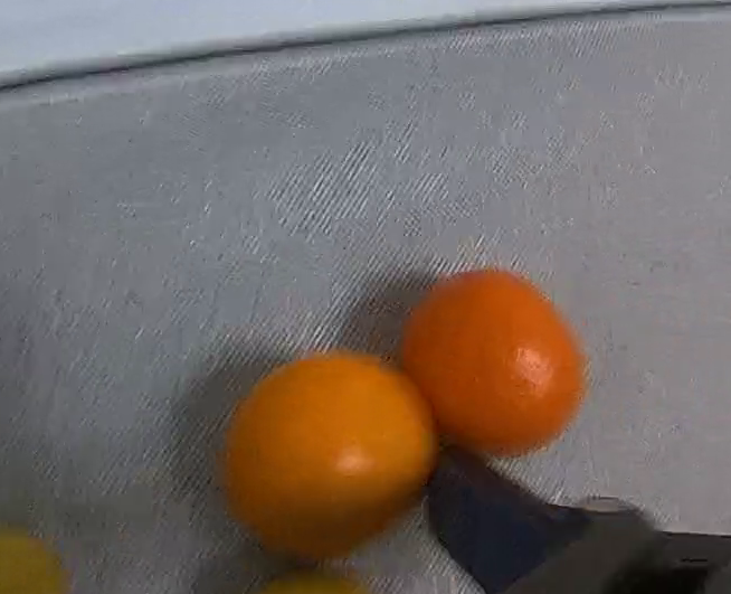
The surface at (618,275) is how far from the camera? Answer in a sentence.
Answer:
The camera sees the surface at (618,275) at a depth of 19.6cm.
Calculate the distance from the surface at (173,390) to the surface at (227,464). Answer in a sentence.
Answer:
A straight line from the surface at (173,390) to the surface at (227,464) would be 2.5cm long.
Is it the surface at (386,559) or the surface at (458,241) that's closer to the camera? Answer in a sentence.
Answer:
Comparing the surface at (386,559) and the surface at (458,241), the smaller distance from the camera belongs to the surface at (386,559).
Give the depth of the surface at (173,390) relative to the camera. Answer in a sentence.
Answer:
Looking through the camera, the surface at (173,390) is about 16.6cm away.
Is the surface at (227,464) more distant from the camera than 6.6cm? Return a boolean.
Answer:
true
closer to camera: the surface at (316,186) or the surface at (591,571)? Answer in a sentence.
Answer:
In the comparison between the surface at (316,186) and the surface at (591,571), the closer to the camera is the surface at (591,571).
How far is the surface at (316,186) away from the surface at (458,241)? Answer in a sentence.
Answer:
distance from the surface at (316,186) to the surface at (458,241) is roughly 3.5cm
need distance the surface at (618,275) to the surface at (591,571)
Answer in a sentence.
Answer:
distance from the surface at (618,275) to the surface at (591,571) is roughly 11.9cm
